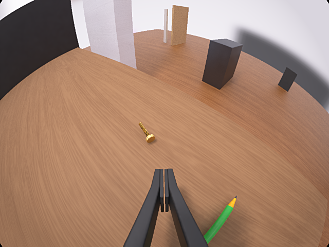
Prompt: Tell me how much more distant pixel column 112, row 94 is than the pen at column 219, row 221. (Unit: inches) Just the number.
Response: 5.3

Prompt: Would you say the bolt at column 149, row 137 or pixel column 282, row 144 is farther from the camera?
Response: pixel column 282, row 144

Prompt: Say the depth of pixel column 64, row 84. (Unit: inches) Just the number.
Response: 10.5

Prompt: From the camera, how far is pixel column 199, row 51? (Unit: inches) Just the number.
Response: 92.2

Prompt: Work out how far pixel column 118, row 88 is from the camera's viewpoint. (Unit: inches) Just the number.
Response: 9.4

Prompt: distance from camera to pixel column 160, row 95? (Unit: inches) Just the number.
Response: 8.8

